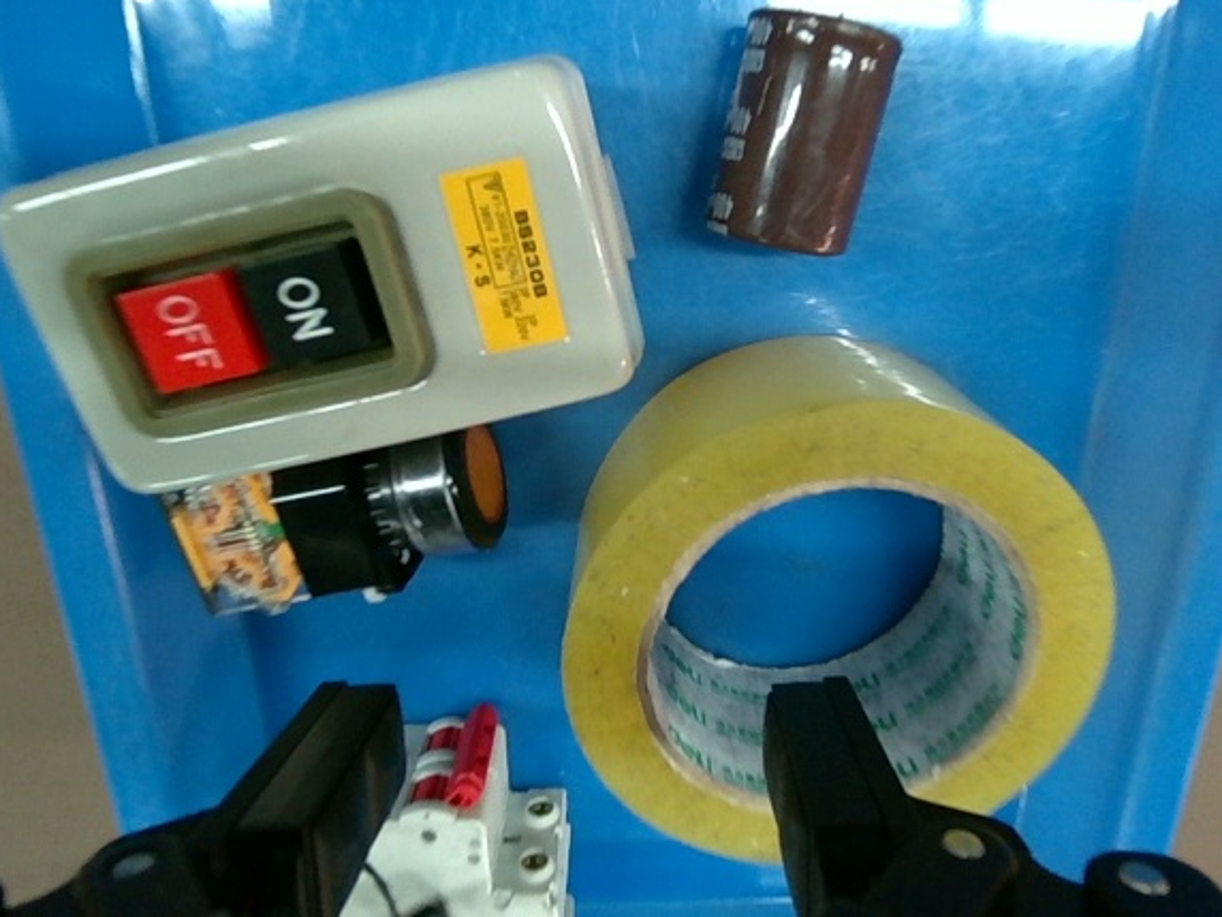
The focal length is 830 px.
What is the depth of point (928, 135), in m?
0.179
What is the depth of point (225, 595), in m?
0.181
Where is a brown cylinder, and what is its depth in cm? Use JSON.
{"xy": [802, 131], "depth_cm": 15.4}
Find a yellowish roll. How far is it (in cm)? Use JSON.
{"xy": [844, 599], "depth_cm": 21.8}
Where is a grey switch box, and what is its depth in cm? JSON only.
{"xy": [321, 308], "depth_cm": 13.5}
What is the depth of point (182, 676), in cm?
19.7
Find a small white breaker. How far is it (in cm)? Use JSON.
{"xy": [492, 832], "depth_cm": 20.6}
